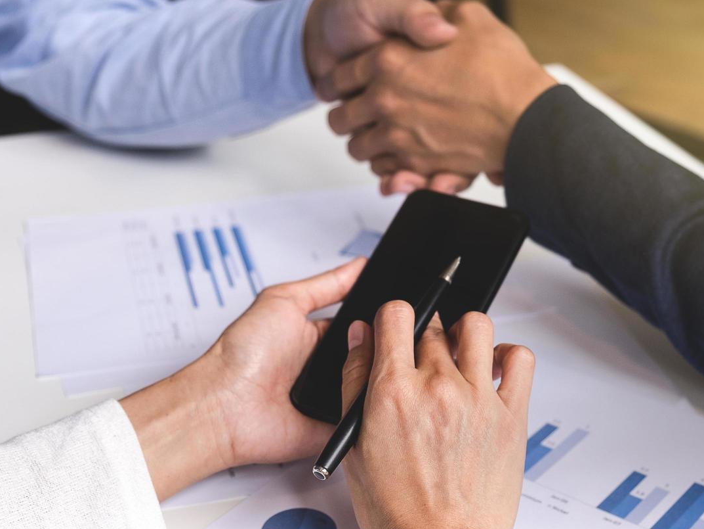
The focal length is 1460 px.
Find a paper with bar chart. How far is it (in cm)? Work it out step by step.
Pixel: (177, 276)
Edge pixels: (35, 325), (400, 200)
Apparent size = √((400 - 35)² + (325 - 200)²) = 386 px
Actual size ≈ 23.8 cm
Distance = focal length · actual size / apparent size = 1460 · 23.8 / 386 = 90.0 cm
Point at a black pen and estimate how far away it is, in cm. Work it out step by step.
Pixel: (357, 407)
Edge pixels: (316, 476), (459, 256)
Apparent size = √((459 - 316)² + (476 - 256)²) = 262 px
Actual size ≈ 12.4 cm
Distance = focal length · actual size / apparent size = 1460 · 12.4 / 262 = 69.1 cm
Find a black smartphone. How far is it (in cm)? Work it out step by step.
Pixel: (413, 276)
Edge pixels: (290, 395), (500, 208)
Apparent size = √((500 - 290)² + (395 - 208)²) = 281 px
Actual size ≈ 15.6 cm
Distance = focal length · actual size / apparent size = 1460 · 15.6 / 281 = 81.1 cm
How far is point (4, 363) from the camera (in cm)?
82.5
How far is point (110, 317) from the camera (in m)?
0.86
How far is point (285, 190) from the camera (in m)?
1.01
